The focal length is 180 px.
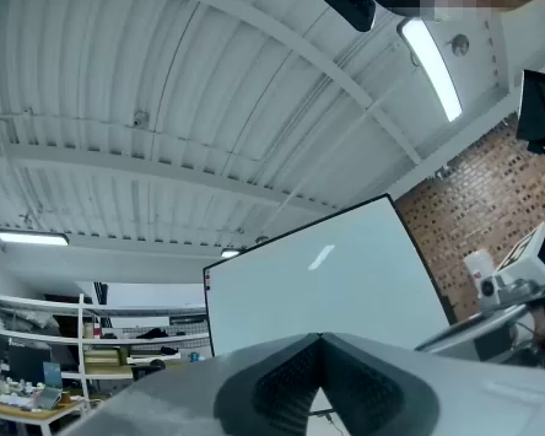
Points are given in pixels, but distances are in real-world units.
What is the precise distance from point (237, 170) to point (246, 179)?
17.4 cm

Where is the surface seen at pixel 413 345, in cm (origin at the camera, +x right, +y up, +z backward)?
(51.5, -48.4, -47.2)

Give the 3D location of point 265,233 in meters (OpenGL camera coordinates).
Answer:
(-0.113, -0.258, -3.023)

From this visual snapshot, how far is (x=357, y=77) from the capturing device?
1285 millimetres

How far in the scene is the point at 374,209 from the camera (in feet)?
2.607

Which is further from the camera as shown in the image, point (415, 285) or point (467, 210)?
point (467, 210)

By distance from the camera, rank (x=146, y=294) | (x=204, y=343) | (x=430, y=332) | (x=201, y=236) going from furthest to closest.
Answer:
(x=146, y=294) > (x=204, y=343) > (x=201, y=236) > (x=430, y=332)

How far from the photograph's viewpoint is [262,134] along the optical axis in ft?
5.620

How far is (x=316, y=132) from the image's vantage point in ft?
5.632

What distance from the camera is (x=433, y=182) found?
167.9 centimetres

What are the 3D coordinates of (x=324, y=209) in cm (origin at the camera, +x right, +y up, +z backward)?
(77.2, 13.7, -268.8)

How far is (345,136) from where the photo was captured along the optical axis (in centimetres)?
164.3

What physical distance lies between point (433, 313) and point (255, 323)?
80.1cm

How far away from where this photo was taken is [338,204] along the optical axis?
2.797 metres

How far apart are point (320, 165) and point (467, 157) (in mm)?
1716

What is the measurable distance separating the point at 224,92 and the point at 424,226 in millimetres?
2425

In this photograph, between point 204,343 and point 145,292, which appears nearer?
point 204,343

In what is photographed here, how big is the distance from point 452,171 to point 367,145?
3.469 ft

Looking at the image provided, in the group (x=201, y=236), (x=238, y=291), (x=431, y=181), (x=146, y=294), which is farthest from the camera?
(x=146, y=294)

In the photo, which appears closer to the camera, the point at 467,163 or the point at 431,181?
the point at 467,163

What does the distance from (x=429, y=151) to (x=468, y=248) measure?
4.703 feet

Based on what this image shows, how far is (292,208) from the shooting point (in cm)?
240.1

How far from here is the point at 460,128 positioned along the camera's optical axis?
5.083 ft
